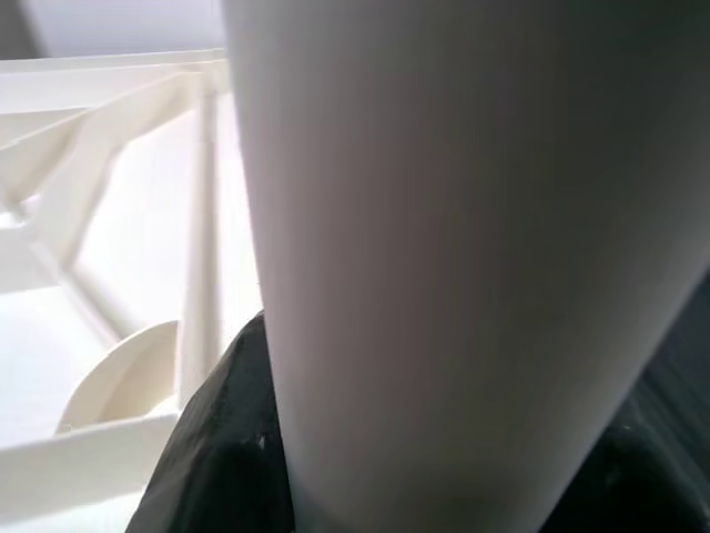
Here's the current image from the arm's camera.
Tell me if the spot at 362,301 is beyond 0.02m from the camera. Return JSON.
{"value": true}
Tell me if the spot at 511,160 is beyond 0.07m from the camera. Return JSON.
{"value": false}
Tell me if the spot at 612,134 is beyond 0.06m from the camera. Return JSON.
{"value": false}
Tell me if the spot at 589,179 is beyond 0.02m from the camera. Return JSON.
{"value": true}
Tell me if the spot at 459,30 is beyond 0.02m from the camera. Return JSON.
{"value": true}
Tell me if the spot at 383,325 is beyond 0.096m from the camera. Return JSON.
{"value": false}
